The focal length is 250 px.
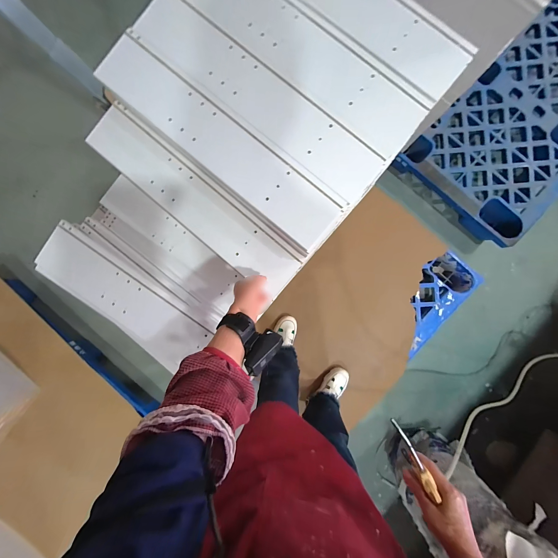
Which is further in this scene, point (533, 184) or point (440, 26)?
point (533, 184)

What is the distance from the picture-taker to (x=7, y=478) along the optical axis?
1.081 meters

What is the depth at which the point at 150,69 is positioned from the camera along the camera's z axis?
495 millimetres

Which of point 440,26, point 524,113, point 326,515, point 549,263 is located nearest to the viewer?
point 326,515

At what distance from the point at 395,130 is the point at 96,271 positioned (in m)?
0.702

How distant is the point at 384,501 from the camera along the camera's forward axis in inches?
45.65

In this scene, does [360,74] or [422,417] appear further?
[422,417]

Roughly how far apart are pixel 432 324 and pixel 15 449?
189.2cm

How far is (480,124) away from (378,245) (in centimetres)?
64.1

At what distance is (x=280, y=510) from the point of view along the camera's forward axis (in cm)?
31.2

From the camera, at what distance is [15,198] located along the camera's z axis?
1129 mm

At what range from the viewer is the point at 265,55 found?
1.583 feet

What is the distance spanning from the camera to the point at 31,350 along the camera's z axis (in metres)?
1.121

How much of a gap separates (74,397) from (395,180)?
1.916m

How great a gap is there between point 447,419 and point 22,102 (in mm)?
2398

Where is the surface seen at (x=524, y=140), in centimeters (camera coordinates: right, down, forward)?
(99.8, -56.5, 101.7)

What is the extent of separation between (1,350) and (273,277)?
134.4cm

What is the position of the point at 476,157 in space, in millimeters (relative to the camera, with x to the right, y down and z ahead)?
(814, -500, 1033)

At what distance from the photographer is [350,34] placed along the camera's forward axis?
471 millimetres

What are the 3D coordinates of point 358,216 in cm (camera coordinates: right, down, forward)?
(32.7, -25.7, 102.2)

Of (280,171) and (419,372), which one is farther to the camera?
(419,372)

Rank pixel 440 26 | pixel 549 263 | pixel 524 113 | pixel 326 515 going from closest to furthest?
1. pixel 326 515
2. pixel 440 26
3. pixel 524 113
4. pixel 549 263

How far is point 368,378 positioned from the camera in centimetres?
106.5
